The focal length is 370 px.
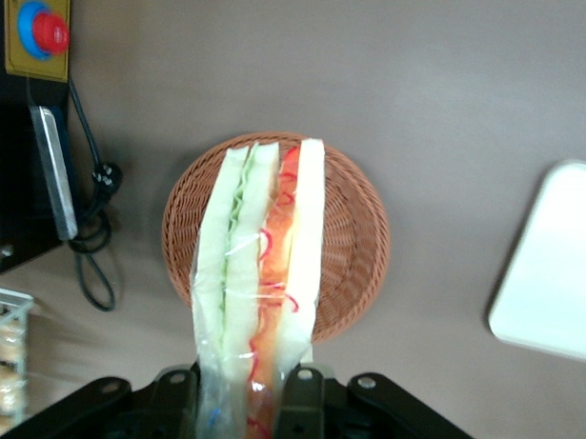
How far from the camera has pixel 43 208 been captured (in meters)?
0.471

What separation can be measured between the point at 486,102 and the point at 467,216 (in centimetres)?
15.0

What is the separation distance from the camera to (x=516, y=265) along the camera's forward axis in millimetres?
511

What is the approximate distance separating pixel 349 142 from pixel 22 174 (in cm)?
39.5

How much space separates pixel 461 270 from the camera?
523mm

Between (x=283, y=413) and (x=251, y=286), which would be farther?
(x=251, y=286)

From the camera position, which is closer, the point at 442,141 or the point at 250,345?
the point at 250,345

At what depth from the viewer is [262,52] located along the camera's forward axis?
46.7 centimetres

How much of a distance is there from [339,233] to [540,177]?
0.276 metres

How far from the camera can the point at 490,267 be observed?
0.519m

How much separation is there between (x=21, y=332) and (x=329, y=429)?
2.116 ft

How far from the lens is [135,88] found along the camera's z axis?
488 millimetres

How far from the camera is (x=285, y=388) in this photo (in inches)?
4.31

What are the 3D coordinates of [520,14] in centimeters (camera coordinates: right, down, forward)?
(27.1, -24.4, 43.5)

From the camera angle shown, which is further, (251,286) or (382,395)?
(251,286)

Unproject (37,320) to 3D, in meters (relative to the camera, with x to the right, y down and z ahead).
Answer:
(-0.408, 0.161, 0.592)

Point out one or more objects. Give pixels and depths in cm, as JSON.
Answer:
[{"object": "tray", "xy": [554, 267], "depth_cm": 50.8}, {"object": "basket", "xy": [357, 228], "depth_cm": 49.8}, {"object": "sandwich", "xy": [260, 267], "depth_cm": 14.2}]

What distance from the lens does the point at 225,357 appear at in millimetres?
127
